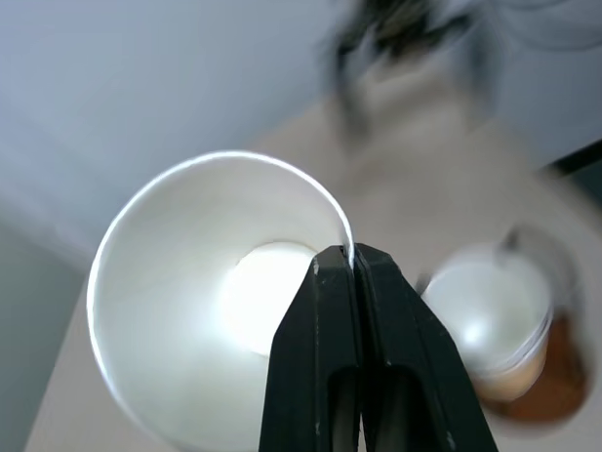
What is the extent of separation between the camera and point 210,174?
4.34 inches

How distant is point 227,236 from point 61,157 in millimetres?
846

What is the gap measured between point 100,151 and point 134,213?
83.3 cm

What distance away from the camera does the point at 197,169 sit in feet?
0.347

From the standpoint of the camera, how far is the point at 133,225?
4.06 inches

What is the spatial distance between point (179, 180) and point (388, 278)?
0.064 metres

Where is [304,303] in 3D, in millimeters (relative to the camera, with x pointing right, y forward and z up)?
(1, 70, -14)

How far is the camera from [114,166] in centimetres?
84.2

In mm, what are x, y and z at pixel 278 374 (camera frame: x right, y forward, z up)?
(-4, 60, -23)

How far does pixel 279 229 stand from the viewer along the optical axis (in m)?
0.146

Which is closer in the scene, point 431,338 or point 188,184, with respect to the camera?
point 431,338

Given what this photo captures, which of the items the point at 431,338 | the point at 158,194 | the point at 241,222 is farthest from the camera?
the point at 241,222

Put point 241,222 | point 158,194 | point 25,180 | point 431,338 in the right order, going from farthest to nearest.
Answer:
point 25,180 → point 241,222 → point 158,194 → point 431,338

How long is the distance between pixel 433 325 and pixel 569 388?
0.943 feet

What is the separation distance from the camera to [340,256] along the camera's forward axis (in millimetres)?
86

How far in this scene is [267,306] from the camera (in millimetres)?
152

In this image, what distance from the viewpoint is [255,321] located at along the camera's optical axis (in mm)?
152

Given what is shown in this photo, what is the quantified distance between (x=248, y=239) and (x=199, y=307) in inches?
1.23

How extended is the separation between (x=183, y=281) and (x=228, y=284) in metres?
0.022

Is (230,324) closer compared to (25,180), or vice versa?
(230,324)

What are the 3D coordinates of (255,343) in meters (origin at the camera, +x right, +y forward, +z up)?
(-0.018, 0.149, -0.046)

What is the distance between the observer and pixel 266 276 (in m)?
0.154
